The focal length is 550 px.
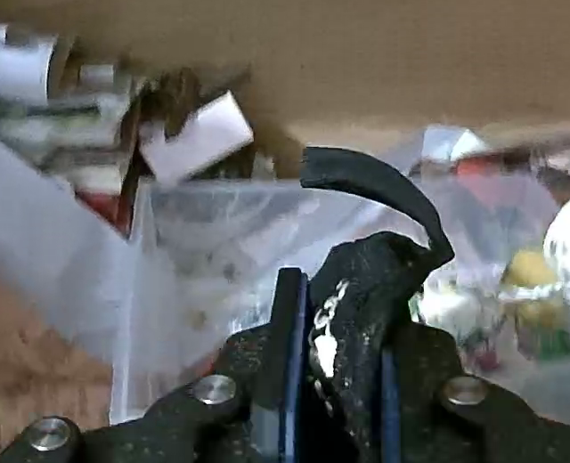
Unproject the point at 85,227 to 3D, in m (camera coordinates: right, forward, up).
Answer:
(-0.120, 0.316, 0.000)

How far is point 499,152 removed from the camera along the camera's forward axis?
1.608 ft

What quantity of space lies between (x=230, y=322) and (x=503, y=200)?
0.198 metres

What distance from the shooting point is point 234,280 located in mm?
360

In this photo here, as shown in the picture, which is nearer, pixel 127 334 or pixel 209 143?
pixel 127 334

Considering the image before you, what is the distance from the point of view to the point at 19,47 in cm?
24.7

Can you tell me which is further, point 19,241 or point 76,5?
point 76,5

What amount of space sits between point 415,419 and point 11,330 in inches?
9.80

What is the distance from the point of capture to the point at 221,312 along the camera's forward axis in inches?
13.27

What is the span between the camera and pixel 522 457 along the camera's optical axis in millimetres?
66

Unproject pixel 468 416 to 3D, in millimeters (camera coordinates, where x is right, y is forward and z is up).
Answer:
(26, 75, -28)

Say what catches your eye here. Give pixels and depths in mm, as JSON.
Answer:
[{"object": "tabletop", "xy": [23, 359], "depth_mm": 278}, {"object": "black-edged mask", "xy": [376, 285], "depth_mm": 101}]

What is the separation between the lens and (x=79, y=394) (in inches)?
11.10

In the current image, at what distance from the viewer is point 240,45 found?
1.294ft

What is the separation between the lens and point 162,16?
1.214ft

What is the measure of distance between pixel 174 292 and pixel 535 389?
21.7 cm

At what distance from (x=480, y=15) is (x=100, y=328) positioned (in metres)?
0.374

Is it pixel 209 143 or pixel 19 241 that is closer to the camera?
pixel 19 241
